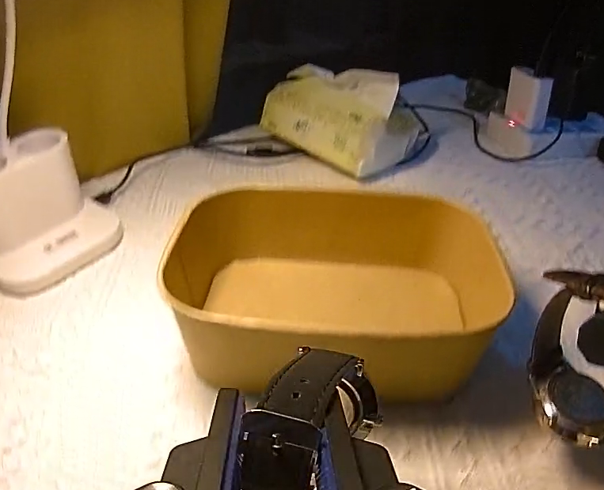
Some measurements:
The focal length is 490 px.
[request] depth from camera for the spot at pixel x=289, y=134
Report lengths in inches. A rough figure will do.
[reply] about 17 in
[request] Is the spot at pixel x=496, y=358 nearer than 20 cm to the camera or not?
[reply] nope
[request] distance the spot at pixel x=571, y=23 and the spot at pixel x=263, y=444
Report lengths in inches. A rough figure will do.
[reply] about 43 in
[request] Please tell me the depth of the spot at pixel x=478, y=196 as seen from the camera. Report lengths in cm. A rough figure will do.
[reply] about 40 cm
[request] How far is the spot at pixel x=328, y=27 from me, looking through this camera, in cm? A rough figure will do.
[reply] about 52 cm
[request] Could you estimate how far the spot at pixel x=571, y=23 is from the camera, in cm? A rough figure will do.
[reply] about 85 cm
